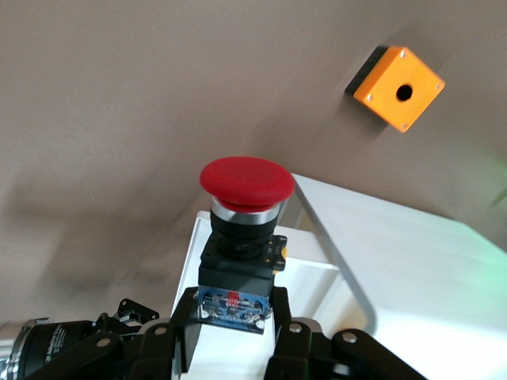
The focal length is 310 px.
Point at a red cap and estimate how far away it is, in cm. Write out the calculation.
Pixel: (245, 184)
Edges: (201, 184), (294, 184)
Size in the image = 294 - 201 = 93 px
Physical size ≈ 3.8 cm
Distance = focal length * physical size / size in the image = 310 * 3.8 / 93 = 12.7 cm
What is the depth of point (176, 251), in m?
0.526
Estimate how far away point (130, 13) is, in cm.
35.4
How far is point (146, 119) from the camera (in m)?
0.414
